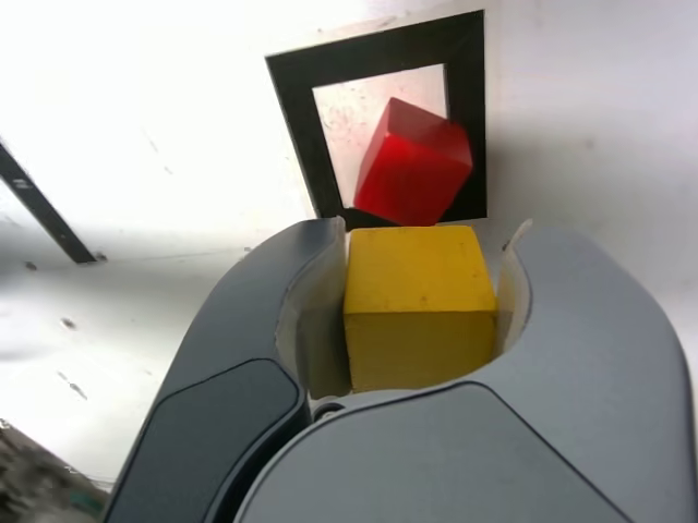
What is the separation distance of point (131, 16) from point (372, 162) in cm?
12.8

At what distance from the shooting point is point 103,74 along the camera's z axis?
0.687ft

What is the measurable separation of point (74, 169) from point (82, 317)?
15.6 cm

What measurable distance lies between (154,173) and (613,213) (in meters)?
0.258

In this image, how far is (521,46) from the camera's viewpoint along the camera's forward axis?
0.180 meters

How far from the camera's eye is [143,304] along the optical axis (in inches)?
13.03

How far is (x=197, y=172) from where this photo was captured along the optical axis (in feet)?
0.796

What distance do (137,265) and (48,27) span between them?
15.3 centimetres

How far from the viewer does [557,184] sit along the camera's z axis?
0.222m

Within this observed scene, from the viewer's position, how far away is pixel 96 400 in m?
0.454

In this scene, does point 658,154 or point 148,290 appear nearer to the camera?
point 658,154

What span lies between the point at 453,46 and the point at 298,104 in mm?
76

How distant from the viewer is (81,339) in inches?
14.77

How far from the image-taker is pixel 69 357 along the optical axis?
0.399 m

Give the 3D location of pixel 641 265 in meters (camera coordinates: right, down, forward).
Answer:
(0.176, 0.002, 0.251)

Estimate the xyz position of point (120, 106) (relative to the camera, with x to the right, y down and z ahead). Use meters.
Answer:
(-0.117, -0.081, 0.220)

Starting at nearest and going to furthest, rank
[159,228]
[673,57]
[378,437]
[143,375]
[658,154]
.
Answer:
[378,437] → [673,57] → [658,154] → [159,228] → [143,375]

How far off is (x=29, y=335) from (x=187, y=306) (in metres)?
0.174

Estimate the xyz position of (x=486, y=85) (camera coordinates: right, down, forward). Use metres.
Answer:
(0.064, -0.081, 0.193)

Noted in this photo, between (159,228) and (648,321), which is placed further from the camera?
(159,228)

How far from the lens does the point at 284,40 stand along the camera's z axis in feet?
0.623

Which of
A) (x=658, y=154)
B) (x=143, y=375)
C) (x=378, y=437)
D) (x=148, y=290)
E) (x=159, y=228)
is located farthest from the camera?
(x=143, y=375)
